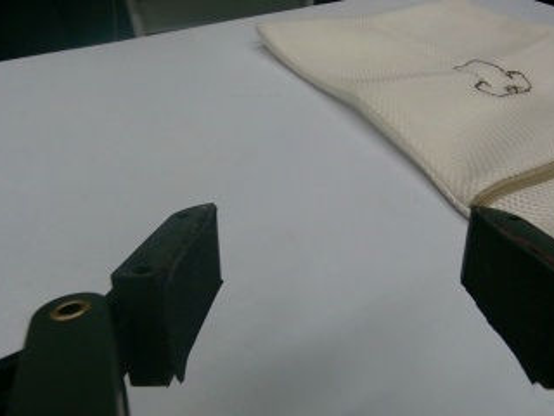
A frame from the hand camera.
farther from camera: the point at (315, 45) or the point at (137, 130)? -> the point at (315, 45)
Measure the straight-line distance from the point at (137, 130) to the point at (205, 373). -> 18.4 cm
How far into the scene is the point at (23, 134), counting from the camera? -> 27.0 cm
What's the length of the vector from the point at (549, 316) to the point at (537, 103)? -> 30.2 cm
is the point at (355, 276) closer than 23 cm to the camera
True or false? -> true
